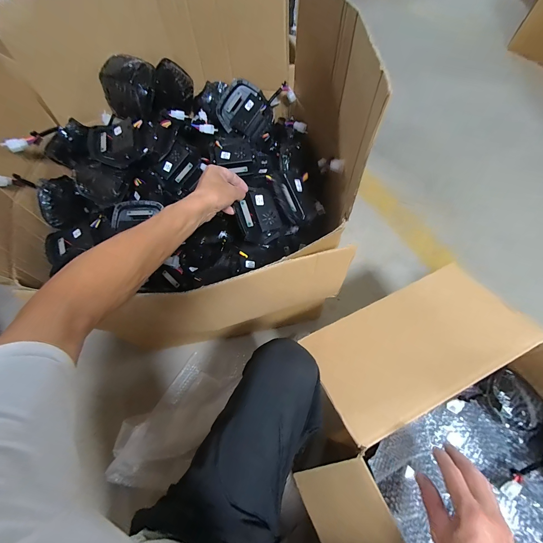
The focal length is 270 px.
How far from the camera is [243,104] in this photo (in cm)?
69.2

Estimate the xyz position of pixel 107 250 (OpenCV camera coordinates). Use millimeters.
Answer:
(-211, -27, 351)

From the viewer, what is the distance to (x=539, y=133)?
1575mm

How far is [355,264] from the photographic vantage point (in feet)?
3.378

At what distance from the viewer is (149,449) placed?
2.370 feet

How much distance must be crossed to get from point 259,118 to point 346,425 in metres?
0.703

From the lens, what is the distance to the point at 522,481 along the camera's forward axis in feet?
1.532

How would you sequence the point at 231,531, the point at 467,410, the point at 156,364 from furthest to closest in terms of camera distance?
the point at 156,364 > the point at 467,410 > the point at 231,531

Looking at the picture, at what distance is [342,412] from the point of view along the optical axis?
0.483 meters

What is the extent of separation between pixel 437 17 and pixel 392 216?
5.468 ft

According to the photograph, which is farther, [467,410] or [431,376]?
[467,410]

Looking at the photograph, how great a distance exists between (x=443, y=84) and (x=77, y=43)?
6.950 feet

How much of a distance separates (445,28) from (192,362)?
2592mm

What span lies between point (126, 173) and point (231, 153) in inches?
9.61

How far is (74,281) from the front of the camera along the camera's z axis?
12.52 inches

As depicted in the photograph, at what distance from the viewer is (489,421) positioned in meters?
0.541

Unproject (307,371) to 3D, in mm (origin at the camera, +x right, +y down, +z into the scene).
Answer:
(57, 161, 438)

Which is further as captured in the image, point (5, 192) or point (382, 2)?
point (382, 2)

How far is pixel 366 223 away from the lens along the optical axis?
116.1 cm

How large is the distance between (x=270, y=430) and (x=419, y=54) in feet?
8.089

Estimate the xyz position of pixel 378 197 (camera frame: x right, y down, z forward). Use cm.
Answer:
(50.3, -34.7, 128.0)

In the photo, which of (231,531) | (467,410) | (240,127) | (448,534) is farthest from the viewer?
(240,127)

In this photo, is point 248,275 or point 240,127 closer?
point 248,275
